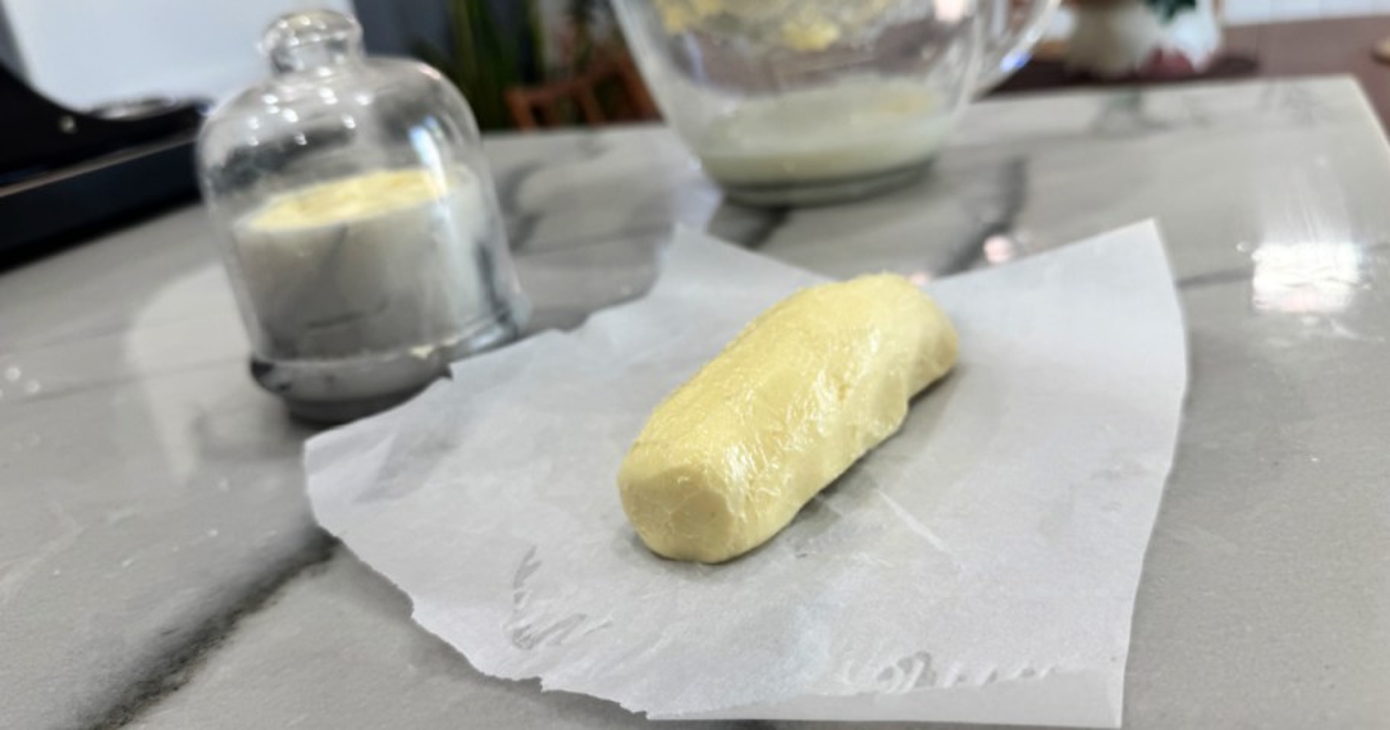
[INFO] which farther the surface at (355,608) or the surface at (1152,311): The surface at (1152,311).
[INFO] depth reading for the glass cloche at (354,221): 45.6 centimetres.
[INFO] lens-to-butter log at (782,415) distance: 39.7 centimetres.
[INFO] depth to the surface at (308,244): 45.5 centimetres.
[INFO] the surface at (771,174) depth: 62.7 centimetres.
